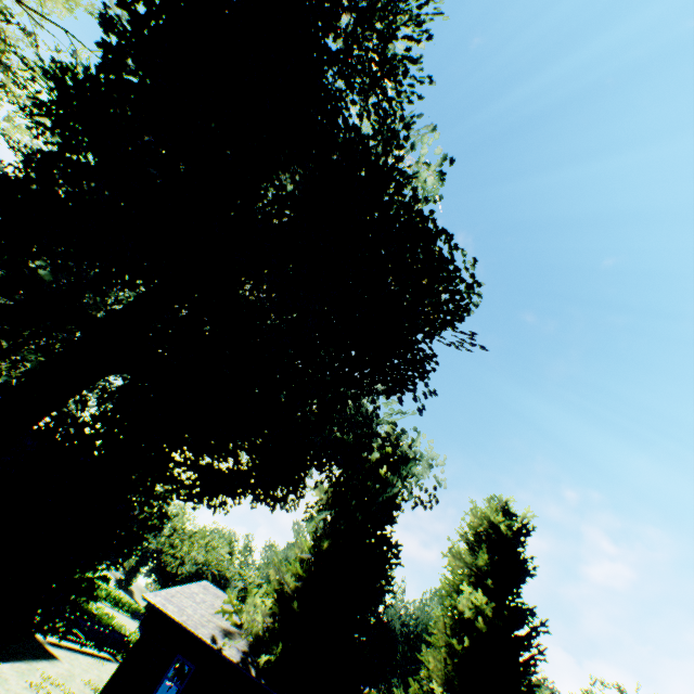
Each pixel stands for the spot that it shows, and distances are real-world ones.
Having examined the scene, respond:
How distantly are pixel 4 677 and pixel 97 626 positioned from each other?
16.1 meters

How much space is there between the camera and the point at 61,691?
16656 millimetres

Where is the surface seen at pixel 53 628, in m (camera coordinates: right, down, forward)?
(-5.34, 5.12, 6.31)

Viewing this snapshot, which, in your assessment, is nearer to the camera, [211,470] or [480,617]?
[211,470]

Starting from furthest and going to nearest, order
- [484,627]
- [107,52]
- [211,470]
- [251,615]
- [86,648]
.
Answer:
[86,648], [484,627], [211,470], [251,615], [107,52]

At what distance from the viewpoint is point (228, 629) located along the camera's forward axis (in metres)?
17.4

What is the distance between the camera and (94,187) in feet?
51.2

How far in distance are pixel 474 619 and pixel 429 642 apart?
73146 mm

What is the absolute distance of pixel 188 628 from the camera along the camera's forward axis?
1564 cm

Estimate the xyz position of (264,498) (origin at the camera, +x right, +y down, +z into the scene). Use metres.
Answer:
(-4.87, 8.88, 20.36)

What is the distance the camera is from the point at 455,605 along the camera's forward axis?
2684cm

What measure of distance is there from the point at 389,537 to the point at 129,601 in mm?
84505

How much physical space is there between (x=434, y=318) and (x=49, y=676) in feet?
84.5

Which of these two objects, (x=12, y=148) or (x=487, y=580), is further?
(x=487, y=580)

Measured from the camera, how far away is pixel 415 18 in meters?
11.9

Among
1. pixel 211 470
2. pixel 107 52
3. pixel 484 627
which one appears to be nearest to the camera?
pixel 107 52

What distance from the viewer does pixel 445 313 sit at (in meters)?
14.9

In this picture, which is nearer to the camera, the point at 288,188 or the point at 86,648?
the point at 288,188

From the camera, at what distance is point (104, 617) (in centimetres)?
3306

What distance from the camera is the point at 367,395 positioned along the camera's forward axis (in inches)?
600

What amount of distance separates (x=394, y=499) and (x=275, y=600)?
8611 millimetres

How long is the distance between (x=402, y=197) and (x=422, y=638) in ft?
322

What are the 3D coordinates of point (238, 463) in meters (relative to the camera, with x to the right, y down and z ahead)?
(-5.50, 5.88, 17.52)
